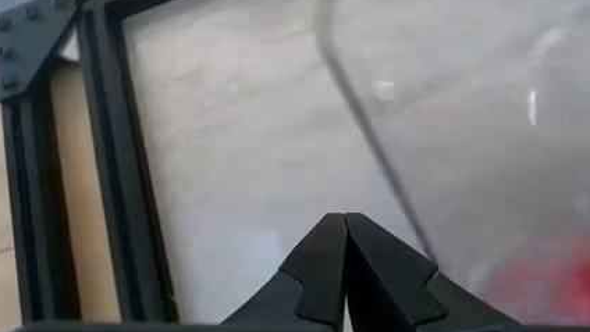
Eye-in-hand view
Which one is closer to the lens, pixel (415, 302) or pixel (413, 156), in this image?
Pixel (415, 302)
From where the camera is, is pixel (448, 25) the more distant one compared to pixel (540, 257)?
Yes
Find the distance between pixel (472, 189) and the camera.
22.9 cm
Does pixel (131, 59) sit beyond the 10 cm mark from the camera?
Yes
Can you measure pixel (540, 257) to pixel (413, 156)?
7.9 cm
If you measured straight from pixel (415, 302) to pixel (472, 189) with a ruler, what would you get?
18.1 cm
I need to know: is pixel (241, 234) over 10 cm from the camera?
Yes
